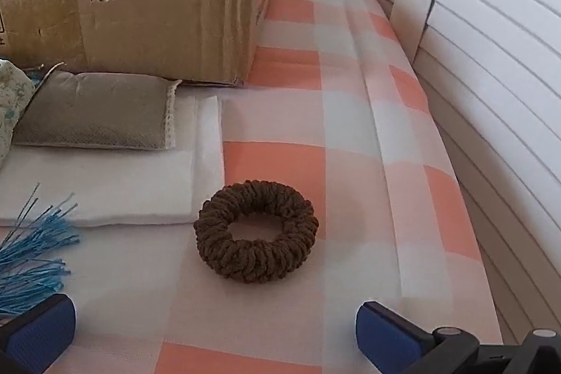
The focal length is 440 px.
Question: Is the brown scrunchie less wide than 9cm? Format: JSON
Answer: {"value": true}

Question: Compared with the brown scrunchie, is the white cloth at (x=129, y=187) on the right or the left in the picture? Format: JSON
Answer: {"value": "left"}

Question: Direction in the image for moving the white cloth at (x=129, y=187) to the brown scrunchie? Answer up or down. Format: JSON
Answer: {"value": "down"}

